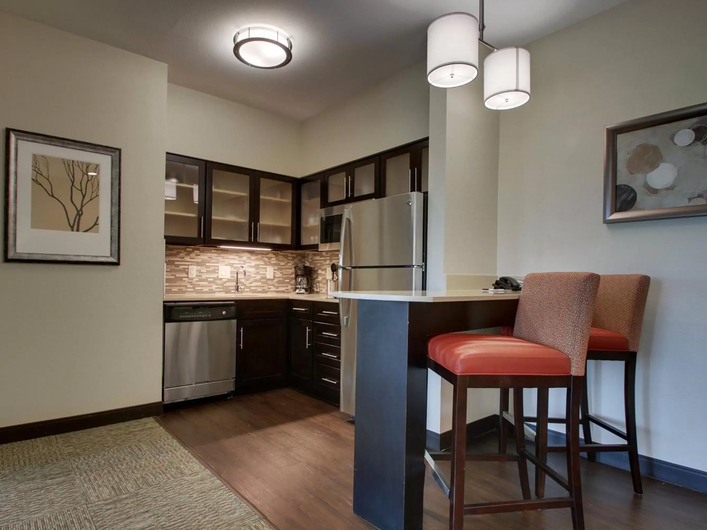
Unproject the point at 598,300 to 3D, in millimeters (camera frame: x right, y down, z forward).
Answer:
(1352, 194, 2298)

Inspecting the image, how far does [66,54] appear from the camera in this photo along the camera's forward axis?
110 inches

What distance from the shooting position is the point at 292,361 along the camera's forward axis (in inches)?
153

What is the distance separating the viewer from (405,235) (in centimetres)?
290

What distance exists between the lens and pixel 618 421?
243 centimetres

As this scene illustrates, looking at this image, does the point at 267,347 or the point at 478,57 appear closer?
the point at 478,57

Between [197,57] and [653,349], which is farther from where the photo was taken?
[197,57]

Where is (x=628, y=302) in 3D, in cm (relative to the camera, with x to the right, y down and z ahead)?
(140, 19, 212)

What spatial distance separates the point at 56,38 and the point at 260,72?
140 centimetres

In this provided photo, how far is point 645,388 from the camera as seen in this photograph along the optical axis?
7.65 feet

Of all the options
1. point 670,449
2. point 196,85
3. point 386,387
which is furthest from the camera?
point 196,85

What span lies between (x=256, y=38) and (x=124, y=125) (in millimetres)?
1223

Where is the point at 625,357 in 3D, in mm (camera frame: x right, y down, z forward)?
(1356, 459, 2076)

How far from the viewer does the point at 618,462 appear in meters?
2.38

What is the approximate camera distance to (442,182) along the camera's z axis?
108 inches

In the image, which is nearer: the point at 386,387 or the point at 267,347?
the point at 386,387

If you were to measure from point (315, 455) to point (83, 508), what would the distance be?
1.16 meters

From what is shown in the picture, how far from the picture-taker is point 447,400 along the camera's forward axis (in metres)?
2.64

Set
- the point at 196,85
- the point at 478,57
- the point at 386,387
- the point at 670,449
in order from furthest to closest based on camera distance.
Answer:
1. the point at 196,85
2. the point at 478,57
3. the point at 670,449
4. the point at 386,387

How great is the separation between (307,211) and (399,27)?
206 centimetres

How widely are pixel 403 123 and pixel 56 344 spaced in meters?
3.01

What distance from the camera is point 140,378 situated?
10.1 ft

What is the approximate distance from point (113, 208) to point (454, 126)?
2484mm
